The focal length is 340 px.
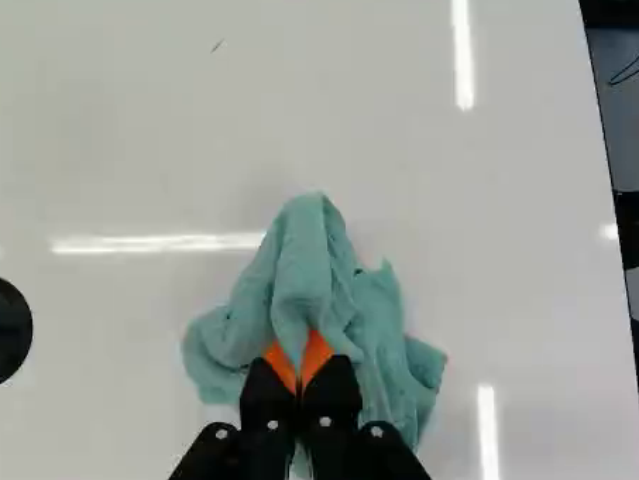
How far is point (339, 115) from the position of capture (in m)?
0.28

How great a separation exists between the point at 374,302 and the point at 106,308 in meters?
0.20

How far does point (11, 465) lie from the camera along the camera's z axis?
0.20 m

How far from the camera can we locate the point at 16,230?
24.5 centimetres

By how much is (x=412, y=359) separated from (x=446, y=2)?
29.0 centimetres

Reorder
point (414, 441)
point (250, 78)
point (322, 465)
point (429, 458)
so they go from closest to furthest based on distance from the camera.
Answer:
point (322, 465) < point (414, 441) < point (429, 458) < point (250, 78)

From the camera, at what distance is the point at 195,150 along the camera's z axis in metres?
0.27

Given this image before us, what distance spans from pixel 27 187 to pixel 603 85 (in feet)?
5.11

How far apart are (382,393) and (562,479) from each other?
168 mm

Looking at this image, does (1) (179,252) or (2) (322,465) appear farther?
(1) (179,252)

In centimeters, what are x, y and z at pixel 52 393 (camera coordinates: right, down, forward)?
(-19.4, 11.1, 21.9)

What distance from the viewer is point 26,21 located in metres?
0.28

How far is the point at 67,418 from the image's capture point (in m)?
0.22

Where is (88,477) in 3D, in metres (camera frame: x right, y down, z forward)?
(-0.164, 0.168, 0.206)

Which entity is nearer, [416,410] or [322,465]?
[322,465]

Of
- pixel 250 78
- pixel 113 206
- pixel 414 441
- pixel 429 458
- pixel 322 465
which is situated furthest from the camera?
pixel 250 78

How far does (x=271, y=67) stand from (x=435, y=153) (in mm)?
147

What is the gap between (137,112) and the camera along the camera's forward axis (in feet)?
0.90

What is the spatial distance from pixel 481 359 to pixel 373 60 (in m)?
0.25

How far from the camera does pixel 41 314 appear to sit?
0.23 metres

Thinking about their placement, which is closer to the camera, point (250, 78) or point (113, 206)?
point (113, 206)

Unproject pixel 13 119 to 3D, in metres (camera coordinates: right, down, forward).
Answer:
(-0.243, -0.096, 0.264)

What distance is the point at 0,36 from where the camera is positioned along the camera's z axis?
27.8 centimetres
